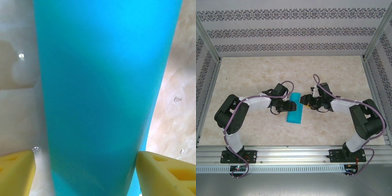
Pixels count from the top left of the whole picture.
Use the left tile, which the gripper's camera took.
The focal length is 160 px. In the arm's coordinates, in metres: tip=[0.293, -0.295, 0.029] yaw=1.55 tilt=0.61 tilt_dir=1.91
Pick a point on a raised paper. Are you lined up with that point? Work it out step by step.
Raised paper: pixel (103, 89)
Spot straight below the gripper: (84, 156)
Error right in the picture ≈ 0.005 m
Error up in the picture ≈ 0.041 m
Picture right, in the arm's axes = (cos(yaw), sin(yaw)) = (cos(1.55), sin(1.55)) = (0.021, 1.000)
Picture up, in the arm's axes = (-sin(yaw), cos(yaw)) = (-1.000, 0.021)
Move = error right * picture right + error up * picture up = 0.005 * (0.021, 1.000) + 0.041 * (-1.000, 0.021) = (-0.041, 0.006) m
Goal = tip + move = (0.293, -0.295) + (-0.041, 0.006) = (0.252, -0.289) m
Length of the move = sqrt((-0.041)^2 + 0.006^2) = 0.041 m
Lined up (within 0.02 m)? 0.041 >= 0.02, so no
